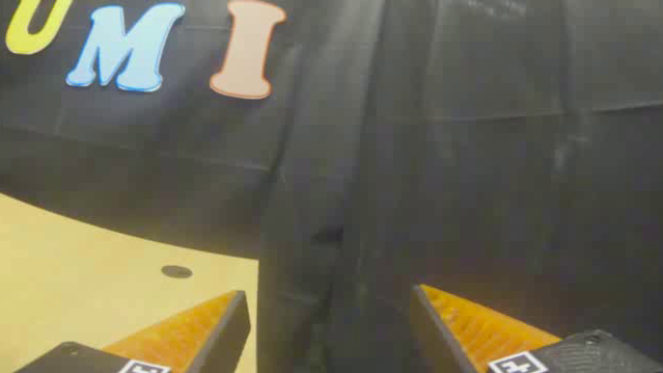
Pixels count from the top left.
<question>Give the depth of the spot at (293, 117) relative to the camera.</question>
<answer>about 85.5 cm</answer>
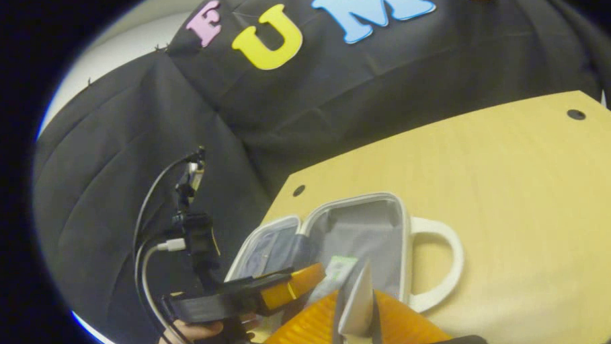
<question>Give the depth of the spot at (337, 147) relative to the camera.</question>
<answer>about 91.8 cm</answer>
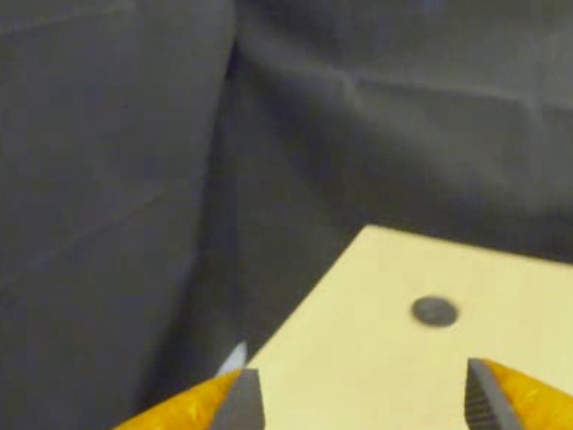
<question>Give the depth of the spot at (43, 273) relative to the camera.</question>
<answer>about 73.6 cm</answer>
